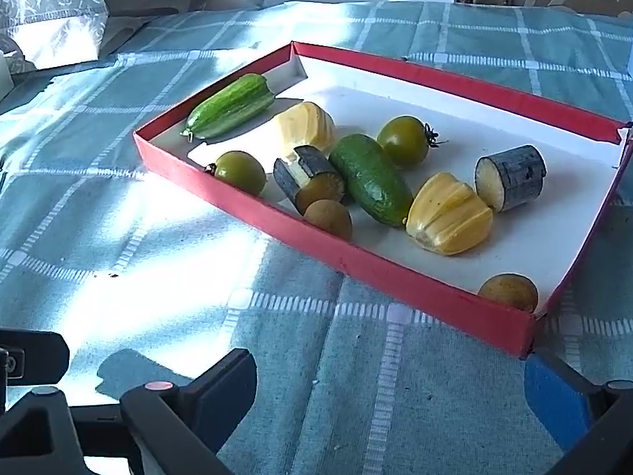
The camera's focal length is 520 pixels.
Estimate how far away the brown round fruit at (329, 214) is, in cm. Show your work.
Physical span: about 2.7 cm
Edges: (310, 205), (352, 226)
Apparent span = sqrt((352 - 310)^2 + (226 - 205)^2) = 47 px
Depth = focal length * physical span / apparent span = 520 * 2.7 / 47 = 29.9 cm
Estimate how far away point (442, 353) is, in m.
0.252
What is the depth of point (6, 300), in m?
0.271
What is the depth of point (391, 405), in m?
0.233
